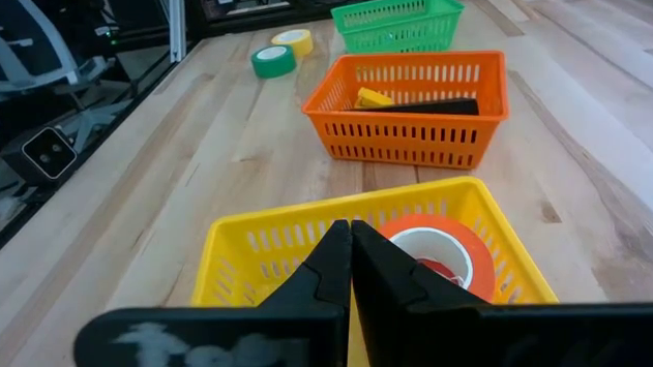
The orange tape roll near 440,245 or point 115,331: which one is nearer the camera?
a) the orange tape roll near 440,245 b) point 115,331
b
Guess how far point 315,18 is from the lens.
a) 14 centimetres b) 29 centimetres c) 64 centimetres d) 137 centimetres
c
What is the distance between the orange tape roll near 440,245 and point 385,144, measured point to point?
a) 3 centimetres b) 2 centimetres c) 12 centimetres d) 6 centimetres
c
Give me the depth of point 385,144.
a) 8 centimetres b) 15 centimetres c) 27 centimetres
c
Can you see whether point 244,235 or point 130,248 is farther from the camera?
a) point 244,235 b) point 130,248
b
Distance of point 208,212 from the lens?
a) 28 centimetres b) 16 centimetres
a
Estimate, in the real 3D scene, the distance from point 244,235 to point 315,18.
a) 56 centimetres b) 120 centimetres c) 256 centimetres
a
